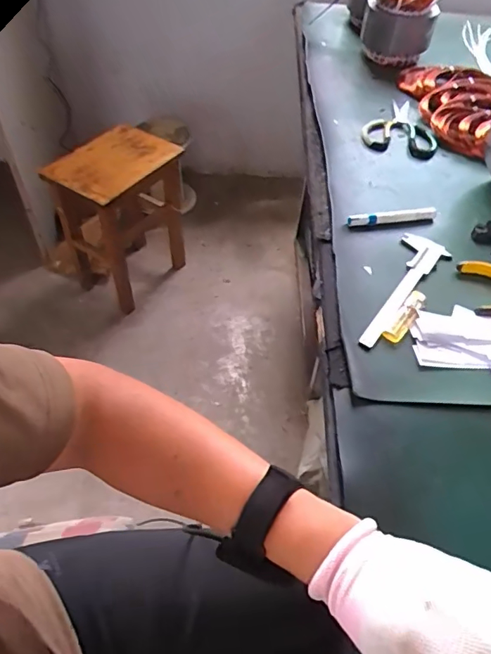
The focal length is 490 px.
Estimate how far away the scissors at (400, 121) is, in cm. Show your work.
Edges: (361, 137), (435, 137)
Actual size across the view ≈ 13.6 cm
Size in the image = 435 − 361 = 74 px
Depth = focal length × actual size ÷ size in the image = 490 × 13.6 ÷ 74 = 90.1 cm
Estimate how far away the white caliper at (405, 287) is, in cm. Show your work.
Edges: (444, 246), (359, 343)
Actual size across the view ≈ 16.8 cm
Size in the image = √((444 − 359)² + (343 − 246)²) = 129 px
Depth = focal length × actual size ÷ size in the image = 490 × 16.8 ÷ 129 = 63.8 cm
